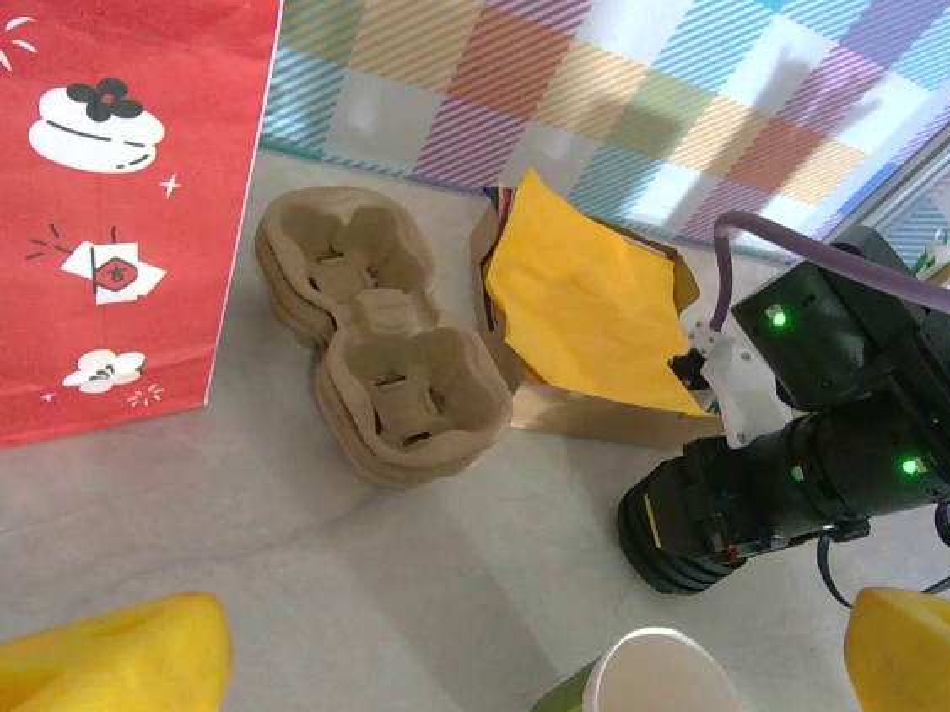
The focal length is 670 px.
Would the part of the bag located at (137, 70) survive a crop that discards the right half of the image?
yes
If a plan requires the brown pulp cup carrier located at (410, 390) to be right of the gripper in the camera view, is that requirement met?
no
